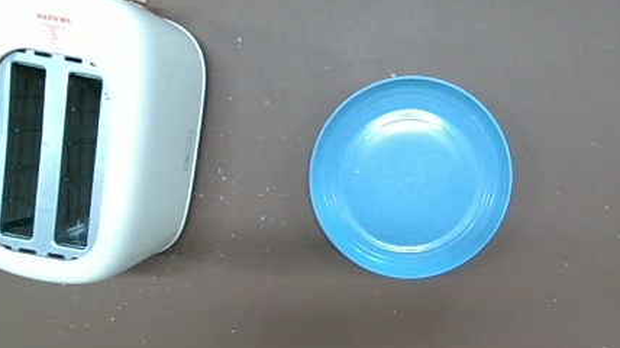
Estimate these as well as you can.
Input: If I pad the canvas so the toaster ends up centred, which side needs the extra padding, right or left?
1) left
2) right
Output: 1
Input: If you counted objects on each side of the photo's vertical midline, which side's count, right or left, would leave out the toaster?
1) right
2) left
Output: 1
